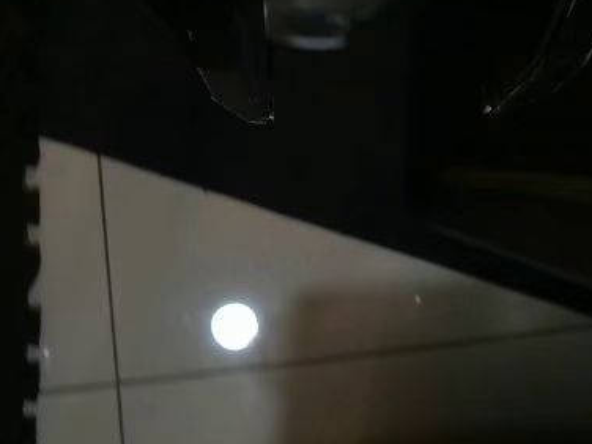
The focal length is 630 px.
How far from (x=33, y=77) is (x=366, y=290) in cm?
39.7

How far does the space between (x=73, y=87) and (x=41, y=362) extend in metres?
0.276

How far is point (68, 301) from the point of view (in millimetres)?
636

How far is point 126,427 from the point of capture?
66.1cm

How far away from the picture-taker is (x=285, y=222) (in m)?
0.660

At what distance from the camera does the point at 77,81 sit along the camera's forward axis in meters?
0.601

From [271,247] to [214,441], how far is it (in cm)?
21.6

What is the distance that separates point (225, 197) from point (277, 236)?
69mm

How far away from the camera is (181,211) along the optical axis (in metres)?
0.642

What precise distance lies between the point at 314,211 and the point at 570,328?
0.379 meters

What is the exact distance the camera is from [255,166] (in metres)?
0.646

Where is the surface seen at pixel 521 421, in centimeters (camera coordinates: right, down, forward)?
(28.9, 25.5, 78.8)

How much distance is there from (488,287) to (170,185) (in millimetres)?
385

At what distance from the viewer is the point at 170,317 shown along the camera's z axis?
25.77 inches

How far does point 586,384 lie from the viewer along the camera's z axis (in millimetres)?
798

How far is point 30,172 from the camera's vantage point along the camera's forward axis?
60.0 cm

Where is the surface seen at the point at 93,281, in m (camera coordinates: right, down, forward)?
(-0.202, 0.059, 0.637)

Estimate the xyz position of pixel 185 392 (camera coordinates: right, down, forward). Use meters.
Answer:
(-0.115, 0.179, 0.667)
